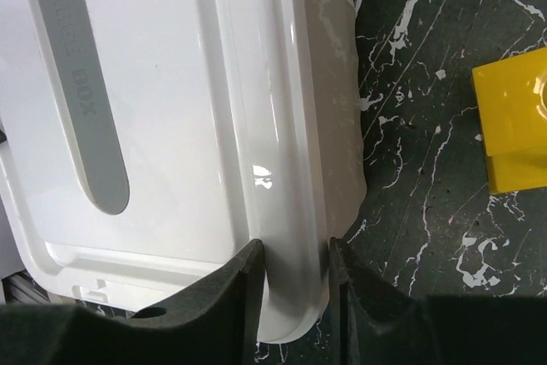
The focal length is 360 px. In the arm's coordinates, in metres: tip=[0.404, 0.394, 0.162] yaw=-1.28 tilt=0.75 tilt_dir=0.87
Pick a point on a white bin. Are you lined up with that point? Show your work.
White bin: at (173, 106)
Spot straight below the gripper: (295, 245)
Offset right in the image ~ -0.046 m
Offset up in the image ~ 0.056 m
Image right, in the arm's axes = (cos(yaw), sin(yaw)) = (cos(-1.28), sin(-1.28)) = (0.287, -0.958)
Image up, in the arm's axes = (-sin(yaw), cos(yaw)) = (0.958, 0.287)
Move = offset right * image right + offset up * image up = -0.046 * (0.287, -0.958) + 0.056 * (0.958, 0.287) = (0.040, 0.060) m
Target = tip + move = (0.404, 0.394) + (0.040, 0.060) = (0.444, 0.454) m
Distance to move = sqrt(0.040**2 + 0.060**2) = 0.072 m
Lined up (within 0.02 m)? 0.072 >= 0.02, so no
